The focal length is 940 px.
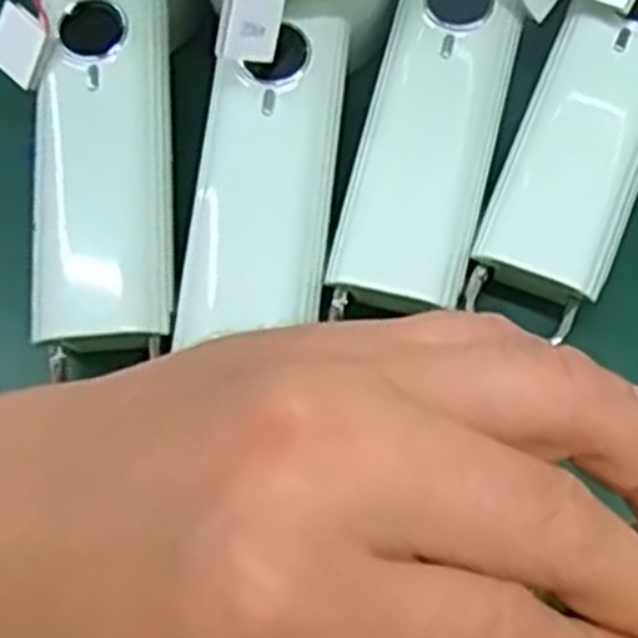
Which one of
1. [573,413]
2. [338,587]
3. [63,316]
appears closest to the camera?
[338,587]

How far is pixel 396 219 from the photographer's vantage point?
279 mm

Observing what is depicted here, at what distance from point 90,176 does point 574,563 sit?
0.185 meters

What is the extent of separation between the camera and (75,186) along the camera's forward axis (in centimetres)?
28.1

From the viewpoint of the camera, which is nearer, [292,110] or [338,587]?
[338,587]

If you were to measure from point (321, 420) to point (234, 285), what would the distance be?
123 mm

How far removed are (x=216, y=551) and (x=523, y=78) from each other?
21.1 centimetres

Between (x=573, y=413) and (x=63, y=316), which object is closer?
(x=573, y=413)

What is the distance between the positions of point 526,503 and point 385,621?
33 mm

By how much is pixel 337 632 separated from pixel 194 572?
0.075 feet

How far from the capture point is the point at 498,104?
29.3 cm

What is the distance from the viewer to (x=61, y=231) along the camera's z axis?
0.279 metres

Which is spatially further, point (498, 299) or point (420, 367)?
point (498, 299)

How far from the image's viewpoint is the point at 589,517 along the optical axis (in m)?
0.166

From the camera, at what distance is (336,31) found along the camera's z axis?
295 millimetres

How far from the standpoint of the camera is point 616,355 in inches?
11.83

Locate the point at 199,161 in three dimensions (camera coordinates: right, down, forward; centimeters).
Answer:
(-3.7, -4.9, 29.1)

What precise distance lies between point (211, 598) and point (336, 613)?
0.018 m

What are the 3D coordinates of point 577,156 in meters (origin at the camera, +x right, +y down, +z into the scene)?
(0.079, -0.050, 0.282)

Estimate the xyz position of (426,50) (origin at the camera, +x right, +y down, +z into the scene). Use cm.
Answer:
(3.4, -8.5, 29.3)

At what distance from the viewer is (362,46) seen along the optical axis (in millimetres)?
312

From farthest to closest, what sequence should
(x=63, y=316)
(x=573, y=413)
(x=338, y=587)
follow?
(x=63, y=316) → (x=573, y=413) → (x=338, y=587)

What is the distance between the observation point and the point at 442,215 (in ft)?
0.907
